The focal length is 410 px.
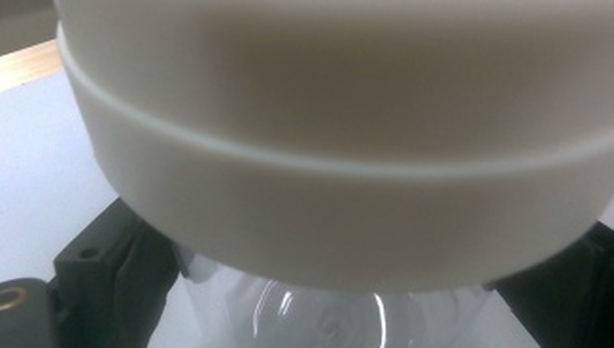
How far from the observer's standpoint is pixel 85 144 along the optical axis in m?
0.194

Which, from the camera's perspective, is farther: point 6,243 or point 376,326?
point 6,243

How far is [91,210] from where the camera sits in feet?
0.534

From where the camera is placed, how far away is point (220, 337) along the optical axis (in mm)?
126

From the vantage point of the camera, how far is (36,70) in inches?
11.36

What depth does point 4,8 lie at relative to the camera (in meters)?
1.108

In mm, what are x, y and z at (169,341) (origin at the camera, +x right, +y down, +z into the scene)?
(-43, 52, 125)

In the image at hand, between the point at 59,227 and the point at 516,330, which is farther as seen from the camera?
the point at 59,227

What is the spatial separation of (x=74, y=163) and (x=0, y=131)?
0.053m

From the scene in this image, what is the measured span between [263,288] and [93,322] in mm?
67

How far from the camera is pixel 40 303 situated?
0.187 ft

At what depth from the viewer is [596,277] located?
0.067 m

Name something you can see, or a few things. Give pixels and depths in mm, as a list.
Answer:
- jar [335,324]: 114 mm

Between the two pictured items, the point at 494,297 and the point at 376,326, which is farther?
the point at 494,297

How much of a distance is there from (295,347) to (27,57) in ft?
1.040

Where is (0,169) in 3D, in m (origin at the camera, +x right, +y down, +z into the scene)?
(-0.138, -0.002, 0.179)

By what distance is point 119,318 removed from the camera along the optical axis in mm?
66
